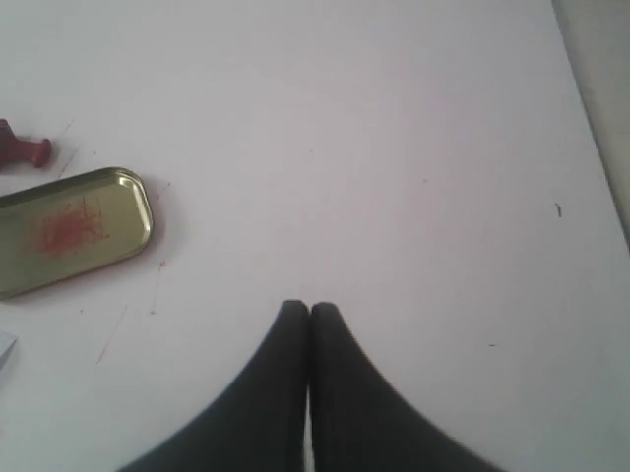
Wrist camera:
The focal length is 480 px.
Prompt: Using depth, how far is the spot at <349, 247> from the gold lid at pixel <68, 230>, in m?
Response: I get 0.227 metres.

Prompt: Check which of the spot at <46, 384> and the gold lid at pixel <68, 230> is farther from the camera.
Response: My answer is the gold lid at pixel <68, 230>.

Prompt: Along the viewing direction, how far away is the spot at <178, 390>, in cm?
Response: About 33.5 centimetres from the camera.

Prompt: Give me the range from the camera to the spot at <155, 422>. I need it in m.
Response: Maybe 0.324 metres.

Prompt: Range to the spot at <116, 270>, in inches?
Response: About 14.9 inches from the camera.

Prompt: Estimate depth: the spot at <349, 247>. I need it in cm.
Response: About 39.9 centimetres.

